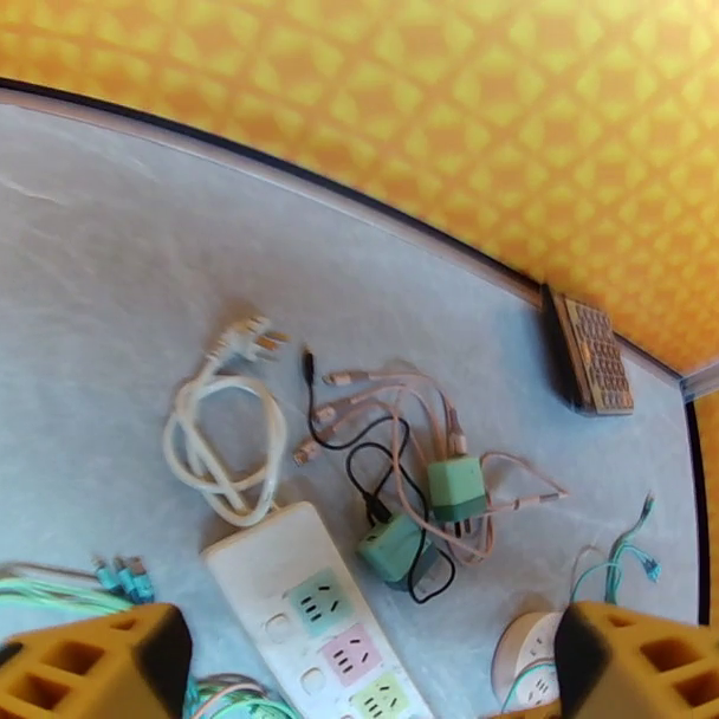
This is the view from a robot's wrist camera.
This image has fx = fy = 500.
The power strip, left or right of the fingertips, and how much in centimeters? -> 3.9 left
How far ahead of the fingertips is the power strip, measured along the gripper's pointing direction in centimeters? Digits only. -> 12.6
